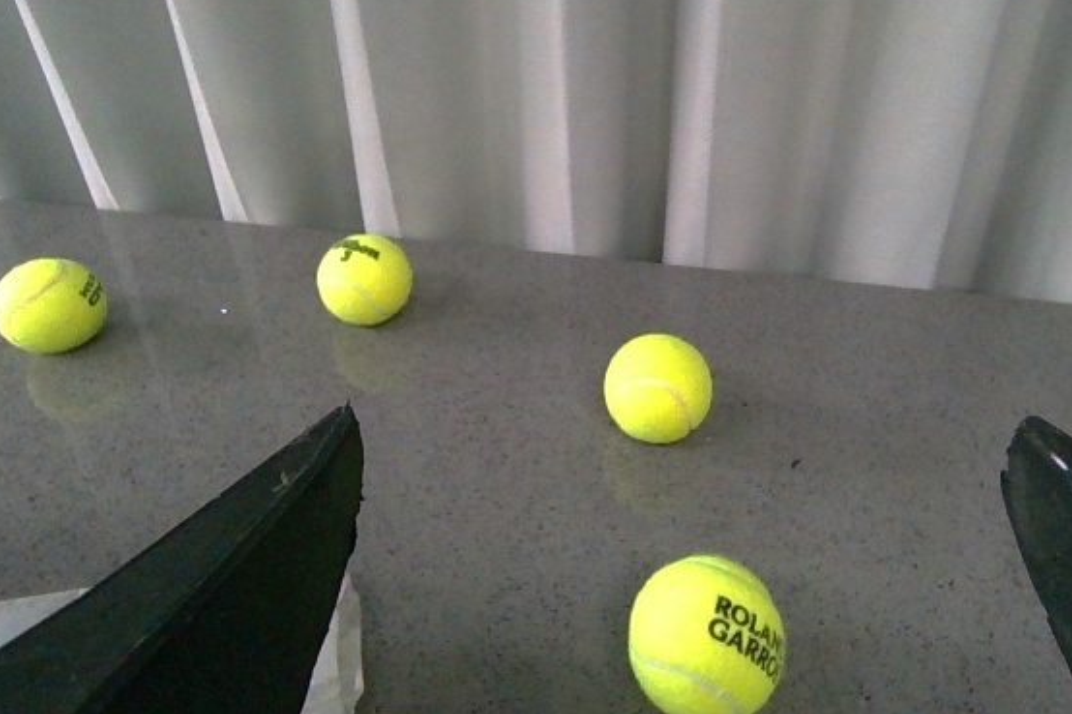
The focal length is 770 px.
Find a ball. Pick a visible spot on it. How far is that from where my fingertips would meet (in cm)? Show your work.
Where the fingertips would meet: pixel (668, 434), depth ≈ 10.0 cm
Ball: pixel (709, 647), depth ≈ 30.1 cm
Ahead = object depth − fingertip depth = 30.1 − 10.0 = 20.1 cm
Right of the fingertips ≈ 3.2 cm
Down from the fingertips ≈ 12.9 cm
Straight-line distance = √(ahead² + right² + down²) = √(20.1² + 3.2² + 12.9²) = 24.1 cm
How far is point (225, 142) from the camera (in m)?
0.672
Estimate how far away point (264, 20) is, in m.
0.636
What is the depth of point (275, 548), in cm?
7.7
